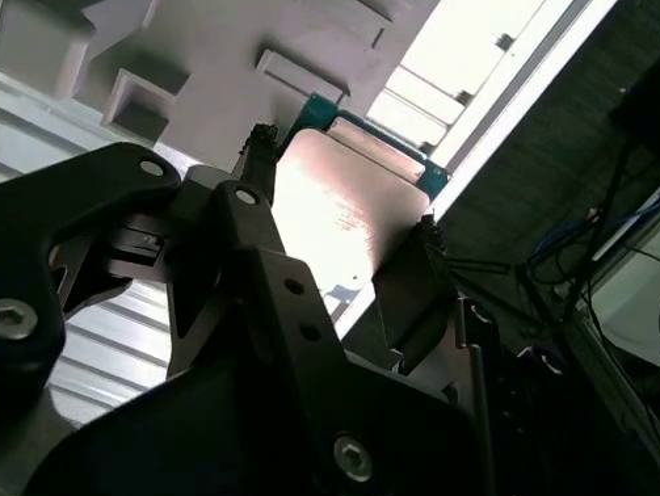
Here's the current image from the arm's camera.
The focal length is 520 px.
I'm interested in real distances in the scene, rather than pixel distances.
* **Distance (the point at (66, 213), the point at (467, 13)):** 11.5in
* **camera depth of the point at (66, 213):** 3.2in
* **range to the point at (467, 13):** 12.2in
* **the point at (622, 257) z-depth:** 50.5in
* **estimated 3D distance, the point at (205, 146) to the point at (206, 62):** 2.2in
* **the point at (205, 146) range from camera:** 13.4in
